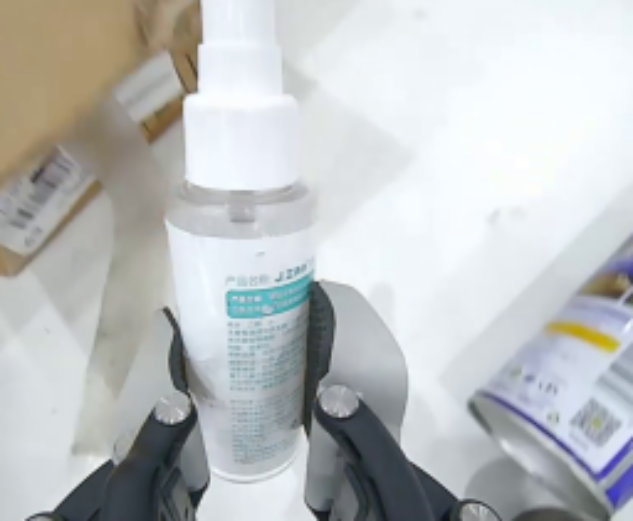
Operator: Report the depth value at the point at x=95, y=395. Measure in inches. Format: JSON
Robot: {"estimate_in": 9}
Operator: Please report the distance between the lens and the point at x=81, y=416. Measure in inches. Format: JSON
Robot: {"estimate_in": 9}
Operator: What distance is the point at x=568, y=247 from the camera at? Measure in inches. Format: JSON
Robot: {"estimate_in": 9}
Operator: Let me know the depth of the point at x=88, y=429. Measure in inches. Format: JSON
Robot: {"estimate_in": 9}
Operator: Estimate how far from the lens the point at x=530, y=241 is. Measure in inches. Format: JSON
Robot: {"estimate_in": 9}
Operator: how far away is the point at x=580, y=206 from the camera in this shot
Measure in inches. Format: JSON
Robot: {"estimate_in": 9}
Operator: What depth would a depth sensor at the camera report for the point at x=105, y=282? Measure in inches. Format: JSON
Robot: {"estimate_in": 10}
